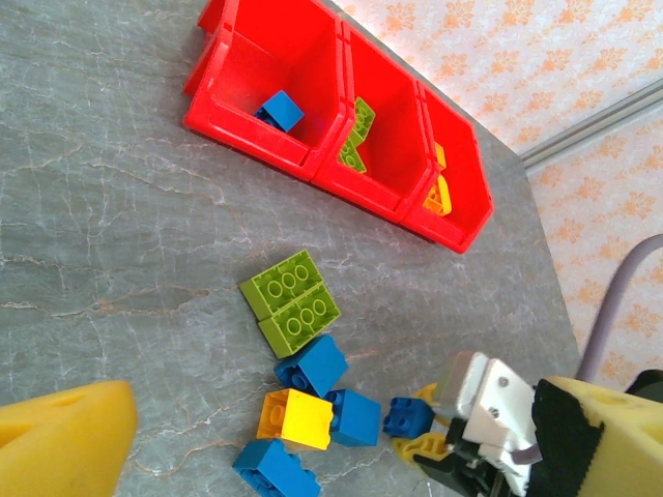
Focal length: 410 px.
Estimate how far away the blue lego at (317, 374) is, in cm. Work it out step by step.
True size ≈ 3.5 cm
Opposite edges: (300, 351), (328, 390)
Apparent size = √((328 - 300)² + (390 - 351)²) = 48 px
Distance from the camera = focal length × true size / apparent size = 410 × 3.5 / 48 = 29.9 cm
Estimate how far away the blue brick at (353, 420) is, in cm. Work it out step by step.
True size ≈ 4.1 cm
Opposite edges: (353, 391), (353, 446)
Apparent size = 446 - 391 = 55 px
Distance from the camera = focal length × true size / apparent size = 410 × 4.1 / 55 = 30.6 cm
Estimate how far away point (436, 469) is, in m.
0.280
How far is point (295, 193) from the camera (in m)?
0.395
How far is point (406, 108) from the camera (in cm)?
47.3
